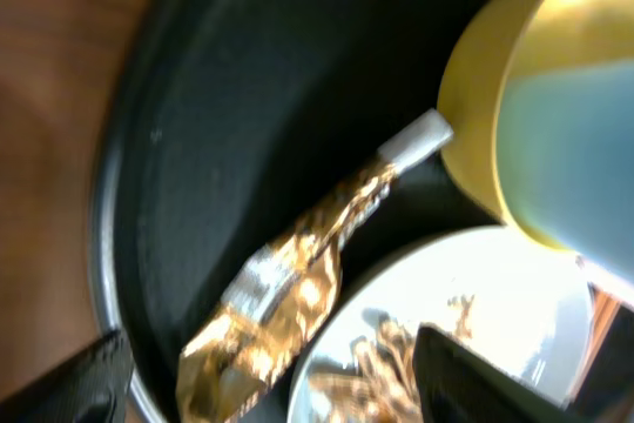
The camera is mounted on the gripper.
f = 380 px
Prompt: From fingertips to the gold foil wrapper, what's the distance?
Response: 0.06 metres

